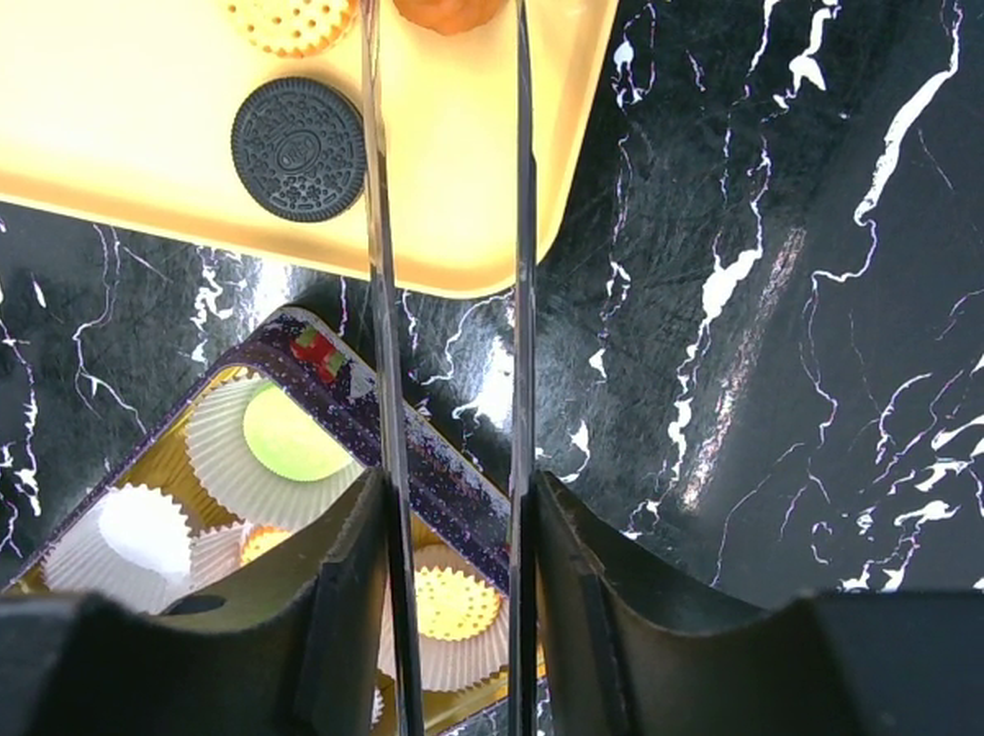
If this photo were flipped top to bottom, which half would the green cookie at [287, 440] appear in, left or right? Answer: Left
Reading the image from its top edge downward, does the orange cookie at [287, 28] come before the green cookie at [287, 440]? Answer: Yes
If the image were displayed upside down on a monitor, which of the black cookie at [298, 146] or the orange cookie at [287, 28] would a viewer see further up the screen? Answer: The black cookie
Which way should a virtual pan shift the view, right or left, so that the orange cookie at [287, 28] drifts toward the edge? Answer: Right
